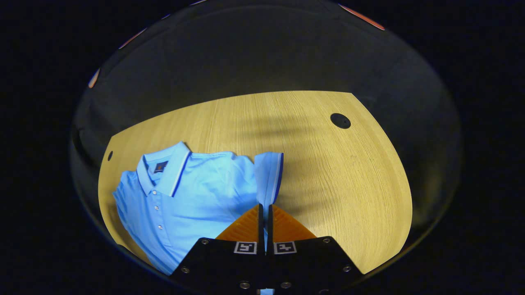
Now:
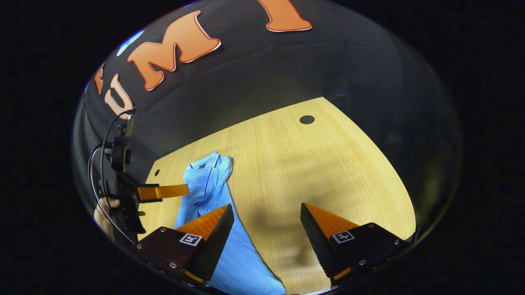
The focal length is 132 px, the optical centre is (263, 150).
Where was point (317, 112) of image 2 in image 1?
[351, 114]
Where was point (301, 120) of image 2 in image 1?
[332, 119]
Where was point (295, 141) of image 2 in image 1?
[329, 155]
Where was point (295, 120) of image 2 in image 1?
[323, 116]
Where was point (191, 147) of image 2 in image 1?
[152, 124]
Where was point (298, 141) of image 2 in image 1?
[334, 155]
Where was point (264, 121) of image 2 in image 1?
[273, 104]
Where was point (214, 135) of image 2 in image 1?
[187, 109]
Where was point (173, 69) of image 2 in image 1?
out of view
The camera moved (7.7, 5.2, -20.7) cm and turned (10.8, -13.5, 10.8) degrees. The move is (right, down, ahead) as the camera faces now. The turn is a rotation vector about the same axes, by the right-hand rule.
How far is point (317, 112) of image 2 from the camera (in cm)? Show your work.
Match in image 1: (351, 114)
Lens distortion: too large to triangulate
Depth by eye ≈ 46.2 cm
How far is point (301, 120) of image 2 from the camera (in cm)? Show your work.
Match in image 1: (332, 119)
Lens distortion: too large to triangulate
Depth by eye ≈ 45.6 cm
